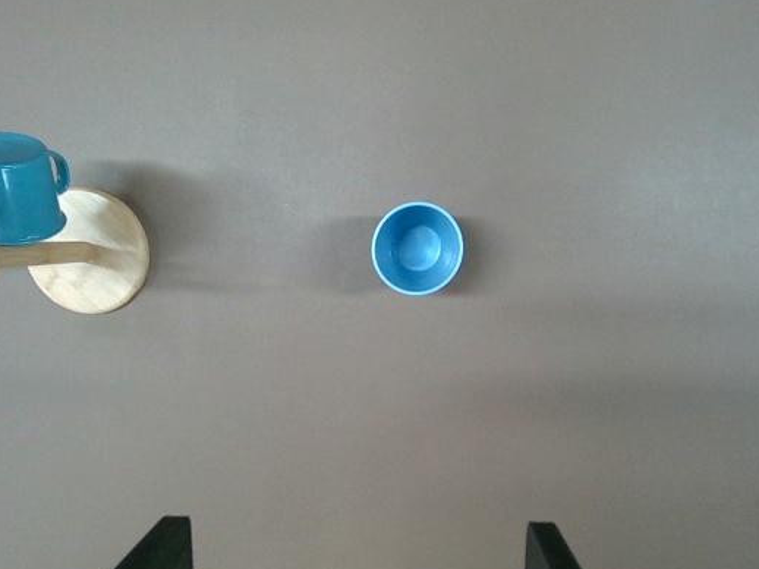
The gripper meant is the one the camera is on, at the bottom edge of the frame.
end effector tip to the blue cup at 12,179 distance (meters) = 0.440
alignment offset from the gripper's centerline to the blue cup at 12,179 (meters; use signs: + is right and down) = -0.289, -0.162
